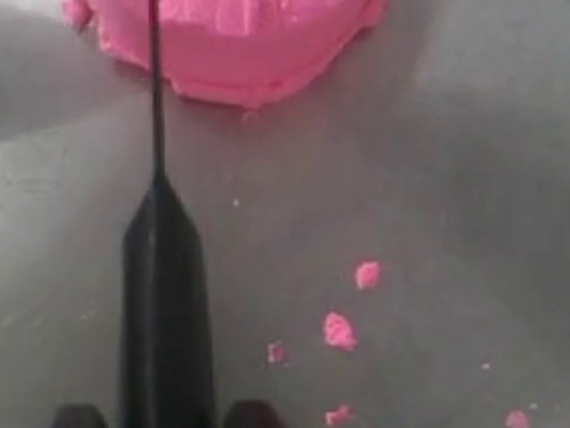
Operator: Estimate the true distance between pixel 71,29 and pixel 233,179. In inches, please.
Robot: 2.0 in
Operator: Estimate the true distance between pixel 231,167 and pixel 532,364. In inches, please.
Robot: 3.0 in
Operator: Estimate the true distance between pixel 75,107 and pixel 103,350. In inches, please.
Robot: 2.2 in
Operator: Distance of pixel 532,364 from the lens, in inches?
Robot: 8.5 in
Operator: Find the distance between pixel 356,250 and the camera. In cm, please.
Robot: 22.0 cm
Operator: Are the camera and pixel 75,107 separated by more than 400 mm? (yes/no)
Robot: No
